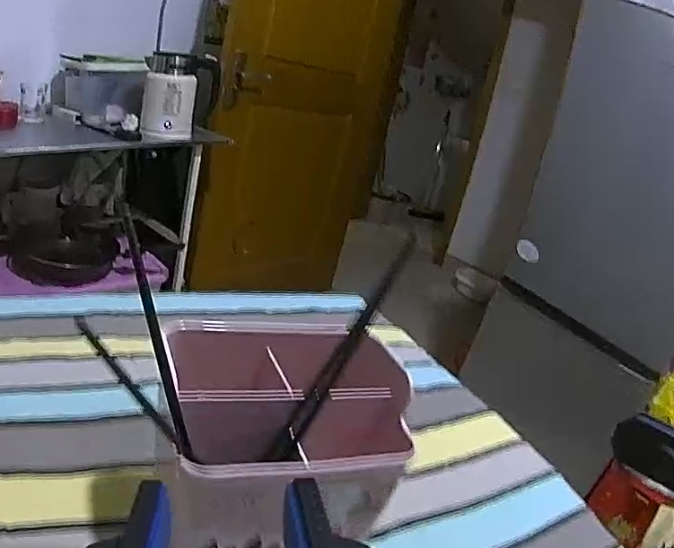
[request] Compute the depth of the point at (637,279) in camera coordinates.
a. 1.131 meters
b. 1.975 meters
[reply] a
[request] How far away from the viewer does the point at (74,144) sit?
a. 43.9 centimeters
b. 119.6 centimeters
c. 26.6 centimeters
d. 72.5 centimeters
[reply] b
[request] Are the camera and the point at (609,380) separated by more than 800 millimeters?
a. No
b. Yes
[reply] b
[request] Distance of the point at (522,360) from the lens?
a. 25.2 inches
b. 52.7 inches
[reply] b
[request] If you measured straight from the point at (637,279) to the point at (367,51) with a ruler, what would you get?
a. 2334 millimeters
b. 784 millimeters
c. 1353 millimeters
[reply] c
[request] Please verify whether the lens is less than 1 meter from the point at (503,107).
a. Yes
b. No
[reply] b
